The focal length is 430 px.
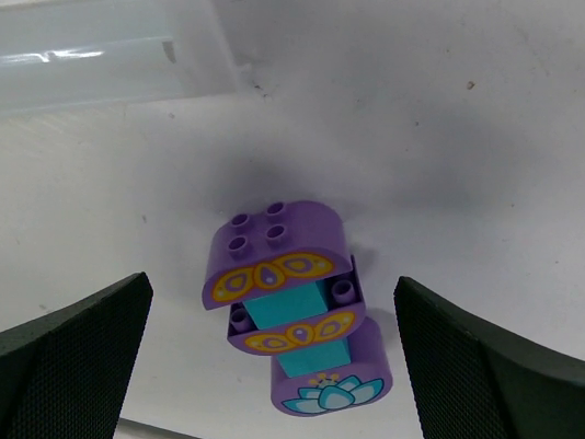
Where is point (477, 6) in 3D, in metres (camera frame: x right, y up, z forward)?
(0.061, 0.070, 0.142)

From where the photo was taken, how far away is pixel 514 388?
7.0cm

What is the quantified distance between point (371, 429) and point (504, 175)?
20.5 cm

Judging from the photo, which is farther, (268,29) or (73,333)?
(268,29)

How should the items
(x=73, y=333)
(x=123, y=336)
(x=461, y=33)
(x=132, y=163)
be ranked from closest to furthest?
(x=73, y=333), (x=123, y=336), (x=461, y=33), (x=132, y=163)

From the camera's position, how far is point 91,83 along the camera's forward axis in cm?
15.2

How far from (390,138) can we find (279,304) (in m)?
0.080

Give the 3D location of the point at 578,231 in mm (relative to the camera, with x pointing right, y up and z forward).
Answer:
(133, -6, 198)

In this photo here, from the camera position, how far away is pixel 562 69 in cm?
15.5

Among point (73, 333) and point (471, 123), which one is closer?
point (73, 333)

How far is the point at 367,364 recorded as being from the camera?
7.98 inches

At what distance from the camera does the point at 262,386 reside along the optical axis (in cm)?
26.3

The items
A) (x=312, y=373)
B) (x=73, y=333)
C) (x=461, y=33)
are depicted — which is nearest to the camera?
(x=73, y=333)

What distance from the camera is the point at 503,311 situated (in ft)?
0.750

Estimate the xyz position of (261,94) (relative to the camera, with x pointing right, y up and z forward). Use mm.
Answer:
(-11, 45, 157)

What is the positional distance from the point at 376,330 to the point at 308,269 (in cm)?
7.7

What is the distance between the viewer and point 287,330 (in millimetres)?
184

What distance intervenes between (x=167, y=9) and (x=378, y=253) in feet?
0.437

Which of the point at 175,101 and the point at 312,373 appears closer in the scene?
the point at 175,101

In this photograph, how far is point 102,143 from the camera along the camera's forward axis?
0.166m

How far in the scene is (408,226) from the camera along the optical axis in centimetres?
19.4

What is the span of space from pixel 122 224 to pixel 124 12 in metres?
0.088

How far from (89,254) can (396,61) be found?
6.17 inches
